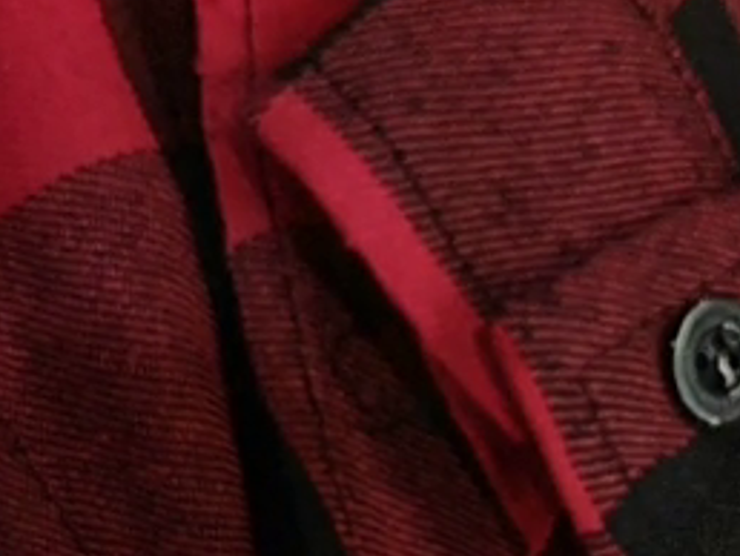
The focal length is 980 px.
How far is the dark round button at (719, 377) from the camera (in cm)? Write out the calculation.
Actual span ≈ 1.2 cm
Endpoints: (719, 299), (719, 425)
Span in pixels = 425 - 299 = 126 px
Depth = focal length × actual span / span in pixels = 980 × 1.2 / 126 = 9.3 cm
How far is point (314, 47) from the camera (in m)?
0.081
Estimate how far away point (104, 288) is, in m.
0.085
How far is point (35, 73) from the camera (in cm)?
8.5
